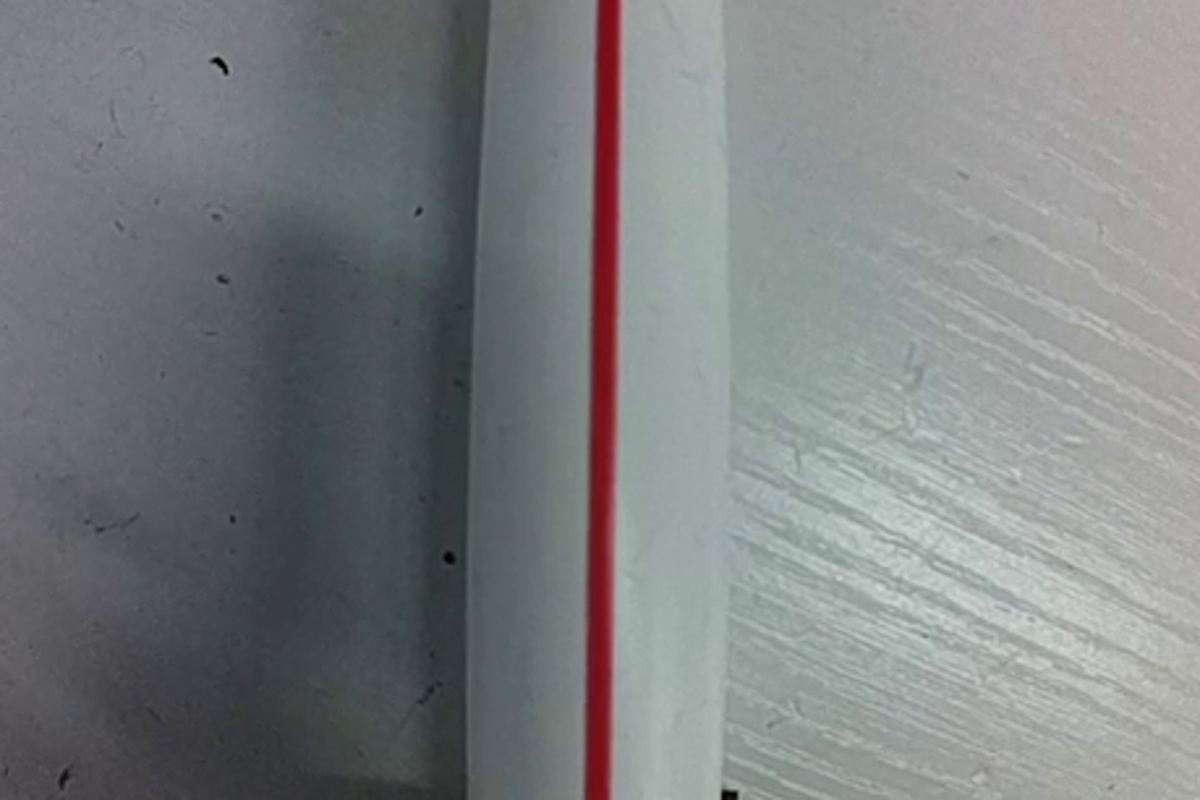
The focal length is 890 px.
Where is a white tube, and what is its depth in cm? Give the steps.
Location: (563, 435)
Endpoints: (473, 408), (724, 412)
Span in pixels = √((724 − 473)² + (412 − 408)²) = 251 px
Physical span ≈ 2.5 cm
Distance = focal length × physical span ÷ span in pixels = 890 × 2.5 ÷ 251 = 8.9 cm
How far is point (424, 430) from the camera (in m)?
0.099
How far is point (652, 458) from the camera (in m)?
0.082
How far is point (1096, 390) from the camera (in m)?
0.098
